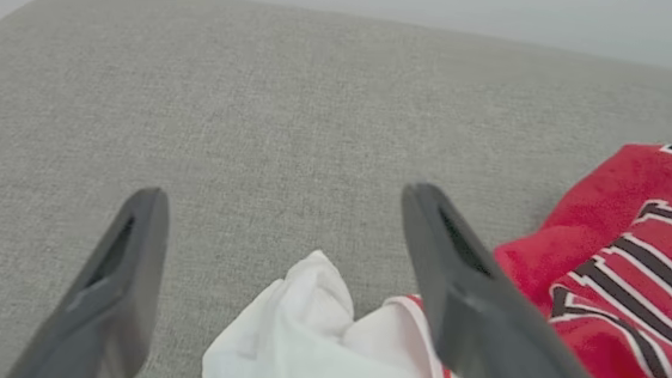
- Camera distance of the spot at (x=507, y=145)?
- 13.2 inches.
- depth from camera for the spot at (x=383, y=89)
- 14.4 inches.
- which of the spot at (x=81, y=26) and the spot at (x=659, y=17) does the camera see from farther away
- The spot at (x=659, y=17).
- Which lies at a shorter distance from the camera: the spot at (x=117, y=314) or the spot at (x=18, y=308)?
- The spot at (x=117, y=314).
- How far does the camera sit from the spot at (x=287, y=270)?
- 10.3 inches.
- Using depth, how far is the spot at (x=117, y=314) from the spot at (x=507, y=145)?
- 11.3 inches.
